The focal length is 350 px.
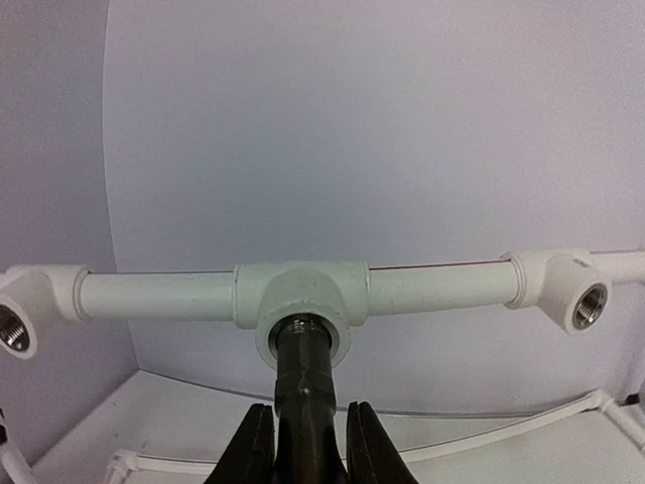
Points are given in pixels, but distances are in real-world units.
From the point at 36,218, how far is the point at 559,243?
33.57 inches

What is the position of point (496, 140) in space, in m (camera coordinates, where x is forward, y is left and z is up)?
(0.448, -0.267, 0.150)

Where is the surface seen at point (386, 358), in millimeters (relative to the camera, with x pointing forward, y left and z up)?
(572, -124, -202)

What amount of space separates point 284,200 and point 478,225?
302 mm

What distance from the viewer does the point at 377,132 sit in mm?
483

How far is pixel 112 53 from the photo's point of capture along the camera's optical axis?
53.1 cm

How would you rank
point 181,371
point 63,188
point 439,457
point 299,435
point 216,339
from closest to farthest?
1. point 299,435
2. point 439,457
3. point 63,188
4. point 216,339
5. point 181,371

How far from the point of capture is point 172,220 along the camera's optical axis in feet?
1.930

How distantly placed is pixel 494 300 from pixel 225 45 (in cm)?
53.9

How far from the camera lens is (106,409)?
55.0 cm

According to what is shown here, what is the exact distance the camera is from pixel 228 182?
1.800 feet

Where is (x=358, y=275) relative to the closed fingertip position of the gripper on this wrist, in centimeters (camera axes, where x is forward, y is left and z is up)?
(6.5, -2.0, 3.7)

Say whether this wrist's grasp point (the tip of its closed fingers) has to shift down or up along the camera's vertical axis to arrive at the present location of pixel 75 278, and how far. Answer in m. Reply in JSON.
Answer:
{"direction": "up", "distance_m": 0.033}

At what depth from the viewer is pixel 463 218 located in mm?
488

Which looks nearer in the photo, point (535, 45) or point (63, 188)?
point (535, 45)

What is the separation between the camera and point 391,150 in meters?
0.486

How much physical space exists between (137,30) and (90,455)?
77.1cm

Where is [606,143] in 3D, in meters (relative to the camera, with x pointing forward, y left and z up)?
(0.402, -0.465, 0.158)

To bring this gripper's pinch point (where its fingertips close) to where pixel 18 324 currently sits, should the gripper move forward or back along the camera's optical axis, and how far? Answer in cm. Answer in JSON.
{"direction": "forward", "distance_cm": 2.9}

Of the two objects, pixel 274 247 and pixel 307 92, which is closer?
pixel 307 92

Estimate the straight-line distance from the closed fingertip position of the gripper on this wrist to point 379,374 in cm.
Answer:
53.6

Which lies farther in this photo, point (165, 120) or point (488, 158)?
point (165, 120)

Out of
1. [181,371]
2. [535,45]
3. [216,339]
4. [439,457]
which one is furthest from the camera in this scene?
[181,371]

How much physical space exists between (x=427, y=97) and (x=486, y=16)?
169mm

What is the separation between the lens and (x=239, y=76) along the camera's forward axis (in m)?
0.501

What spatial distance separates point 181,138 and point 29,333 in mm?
487

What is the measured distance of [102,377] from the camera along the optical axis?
1.905 feet
